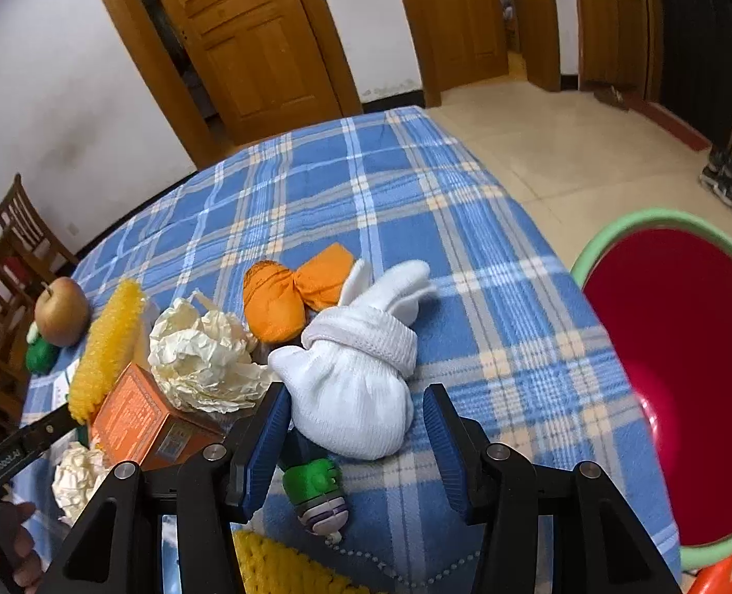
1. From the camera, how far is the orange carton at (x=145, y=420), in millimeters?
102 mm or so.
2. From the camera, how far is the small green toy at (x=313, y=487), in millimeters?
100 mm or so.
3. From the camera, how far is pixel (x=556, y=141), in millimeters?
1153 mm or so.
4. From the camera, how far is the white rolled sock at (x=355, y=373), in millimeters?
110 mm or so.
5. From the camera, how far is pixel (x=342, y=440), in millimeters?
104 mm or so.
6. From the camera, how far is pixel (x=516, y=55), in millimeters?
1860 mm or so.
